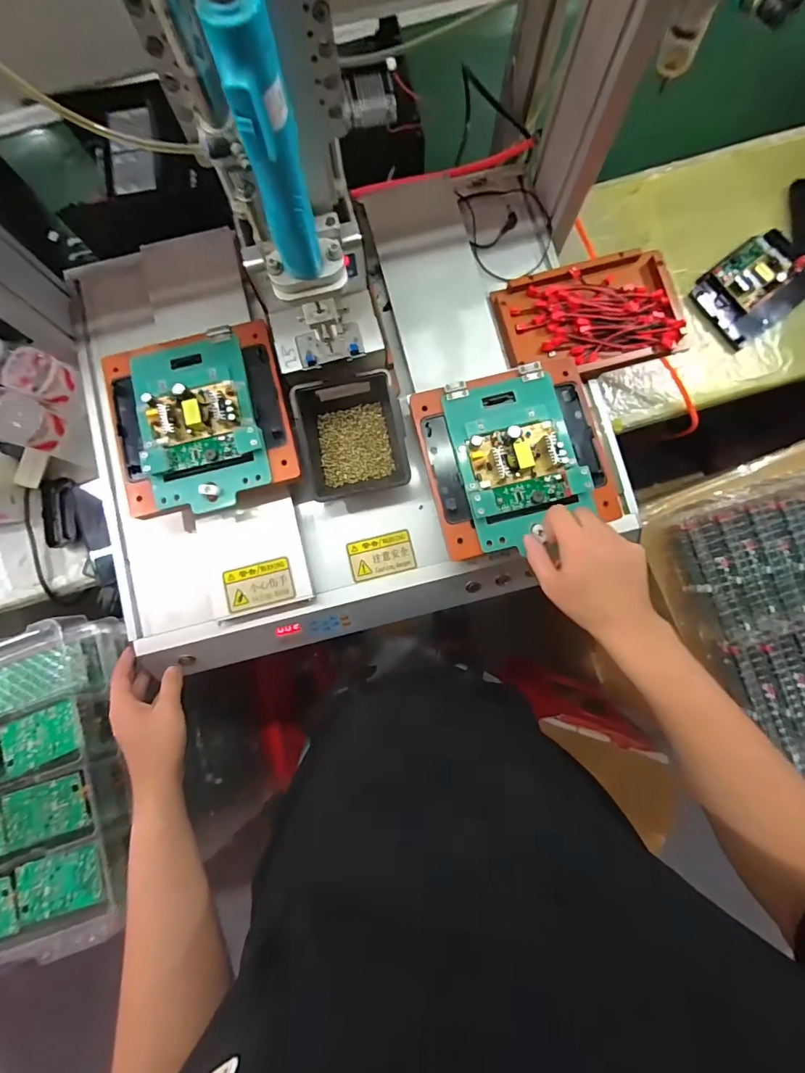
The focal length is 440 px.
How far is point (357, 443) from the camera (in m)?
0.520
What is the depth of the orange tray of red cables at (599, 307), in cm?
57.4
